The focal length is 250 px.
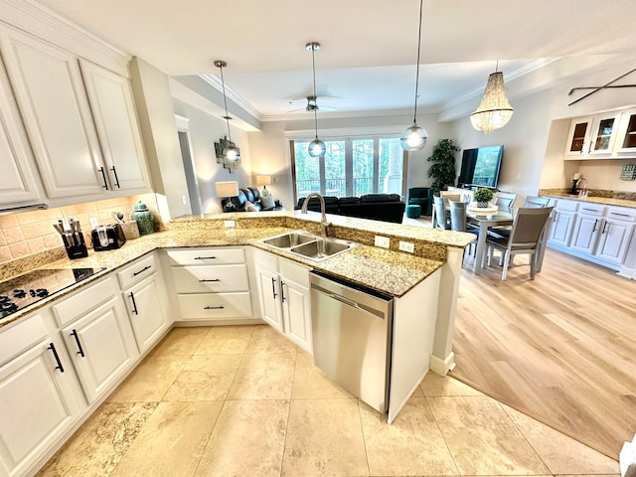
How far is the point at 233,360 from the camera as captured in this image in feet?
6.70

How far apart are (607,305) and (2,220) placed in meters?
5.14

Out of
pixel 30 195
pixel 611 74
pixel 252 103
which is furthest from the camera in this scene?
pixel 252 103

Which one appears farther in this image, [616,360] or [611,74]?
[611,74]

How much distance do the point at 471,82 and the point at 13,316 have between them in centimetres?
661

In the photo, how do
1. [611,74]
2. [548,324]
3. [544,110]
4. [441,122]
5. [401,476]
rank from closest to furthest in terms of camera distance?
[401,476] → [548,324] → [611,74] → [544,110] → [441,122]

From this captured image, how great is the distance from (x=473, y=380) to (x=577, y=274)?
9.21ft

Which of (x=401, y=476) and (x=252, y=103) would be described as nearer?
(x=401, y=476)

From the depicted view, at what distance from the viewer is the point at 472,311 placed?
2559 millimetres

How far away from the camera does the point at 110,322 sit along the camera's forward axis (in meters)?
1.67

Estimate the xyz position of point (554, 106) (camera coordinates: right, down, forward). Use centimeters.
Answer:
(376, -210, 396)

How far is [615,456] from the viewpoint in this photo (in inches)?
49.9

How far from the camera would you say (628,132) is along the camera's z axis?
10.8 feet

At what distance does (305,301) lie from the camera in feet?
6.02

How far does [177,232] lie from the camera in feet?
8.54

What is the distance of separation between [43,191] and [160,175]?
0.96 meters

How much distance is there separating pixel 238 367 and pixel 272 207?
16.5 feet

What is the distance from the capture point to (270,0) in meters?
1.50

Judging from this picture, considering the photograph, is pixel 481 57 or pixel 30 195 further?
pixel 481 57

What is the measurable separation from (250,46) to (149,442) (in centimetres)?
286

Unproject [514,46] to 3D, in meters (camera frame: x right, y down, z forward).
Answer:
(1.71, -1.67, 2.16)

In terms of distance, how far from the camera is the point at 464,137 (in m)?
6.40

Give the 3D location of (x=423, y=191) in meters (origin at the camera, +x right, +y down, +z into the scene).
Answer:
(3.01, -1.34, 7.06)
